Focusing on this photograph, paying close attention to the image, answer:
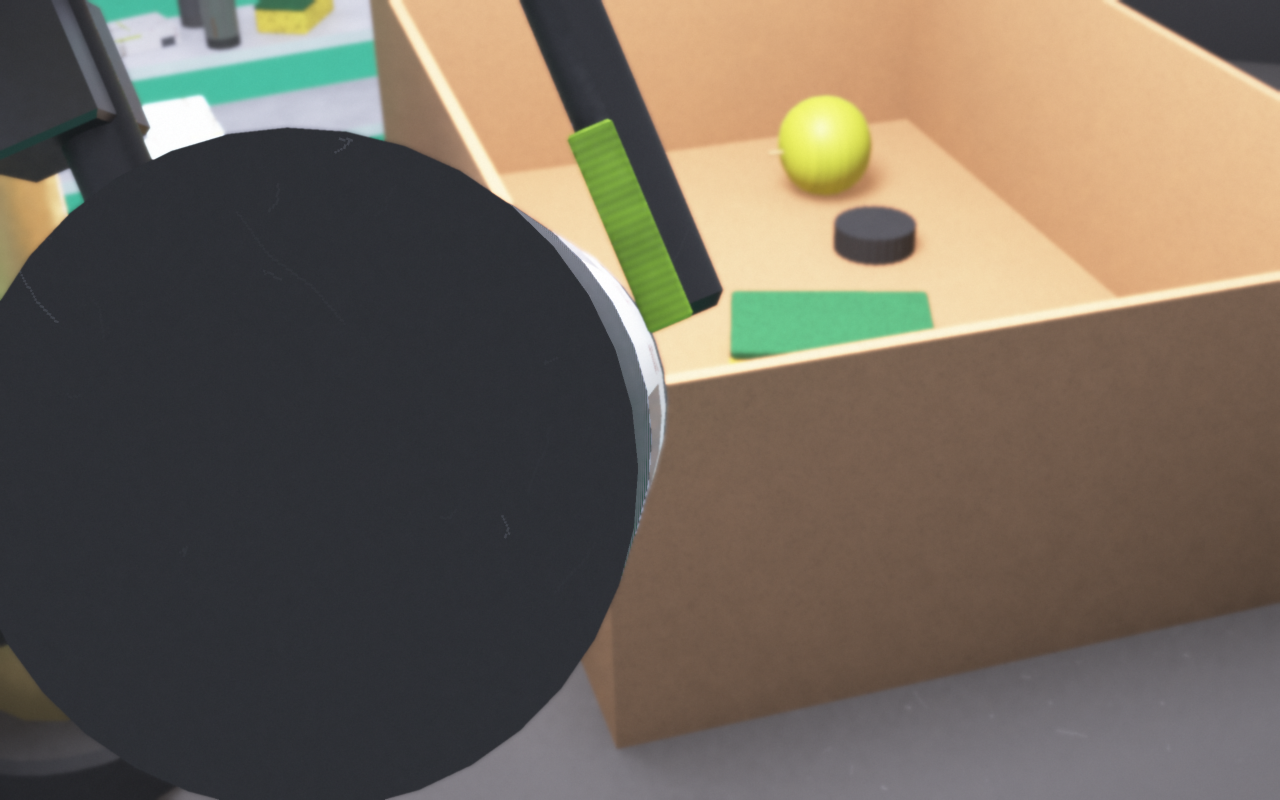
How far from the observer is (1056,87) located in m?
1.039

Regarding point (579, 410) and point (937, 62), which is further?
point (937, 62)

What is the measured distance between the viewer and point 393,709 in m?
0.147

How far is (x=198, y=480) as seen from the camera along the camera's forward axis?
0.480ft

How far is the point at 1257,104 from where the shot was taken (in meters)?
0.846

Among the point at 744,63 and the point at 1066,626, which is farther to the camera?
the point at 744,63

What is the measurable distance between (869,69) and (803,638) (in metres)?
0.657

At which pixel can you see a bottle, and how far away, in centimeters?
(314, 465), 14.6 centimeters

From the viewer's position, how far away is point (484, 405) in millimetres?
145

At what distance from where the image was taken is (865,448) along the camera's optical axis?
2.123 feet

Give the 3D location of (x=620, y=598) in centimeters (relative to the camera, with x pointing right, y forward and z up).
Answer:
(-0.8, 64.9, -7.7)

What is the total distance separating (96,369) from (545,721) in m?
0.575

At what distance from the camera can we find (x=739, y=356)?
90.2 cm

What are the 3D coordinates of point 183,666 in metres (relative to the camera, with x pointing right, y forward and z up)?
(-0.040, 0.147, -0.023)

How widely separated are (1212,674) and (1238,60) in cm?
79.4

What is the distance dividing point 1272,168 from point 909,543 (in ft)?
1.047

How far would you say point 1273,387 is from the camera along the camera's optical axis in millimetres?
692

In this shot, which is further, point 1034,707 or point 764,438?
point 1034,707
